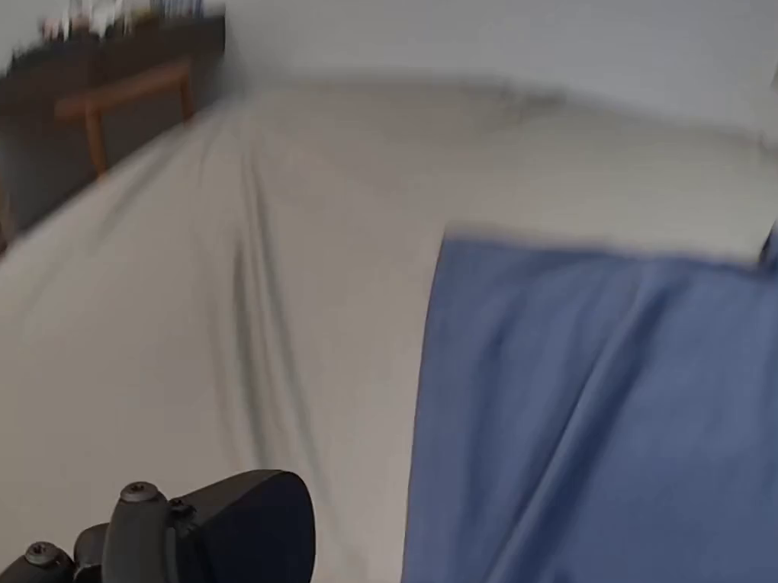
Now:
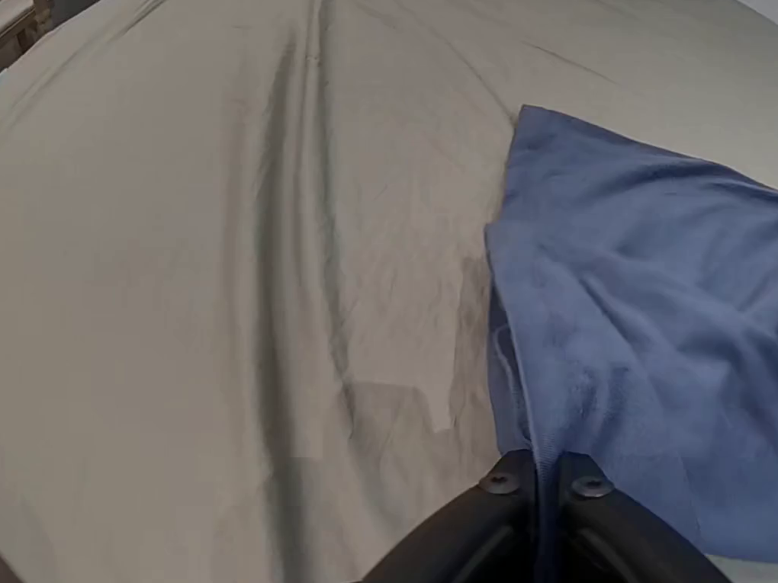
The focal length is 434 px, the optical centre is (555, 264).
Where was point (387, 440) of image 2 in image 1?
[374, 535]
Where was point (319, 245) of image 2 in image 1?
[297, 405]
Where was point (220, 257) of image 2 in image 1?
[222, 425]
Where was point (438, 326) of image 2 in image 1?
[397, 448]
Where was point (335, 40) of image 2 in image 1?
[276, 238]
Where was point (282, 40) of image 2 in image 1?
[232, 244]
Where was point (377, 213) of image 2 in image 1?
[336, 374]
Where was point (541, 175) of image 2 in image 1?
[456, 318]
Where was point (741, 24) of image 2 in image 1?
[623, 128]
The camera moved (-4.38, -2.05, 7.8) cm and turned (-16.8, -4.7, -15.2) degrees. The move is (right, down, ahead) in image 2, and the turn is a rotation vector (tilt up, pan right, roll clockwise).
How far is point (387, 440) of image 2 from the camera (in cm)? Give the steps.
Match in image 1: (374, 535)
Lens distortion: too large to triangulate
Depth ≈ 19.2 cm
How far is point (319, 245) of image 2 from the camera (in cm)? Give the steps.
Match in image 1: (297, 405)
Lens distortion: too large to triangulate
Depth ≈ 24.0 cm
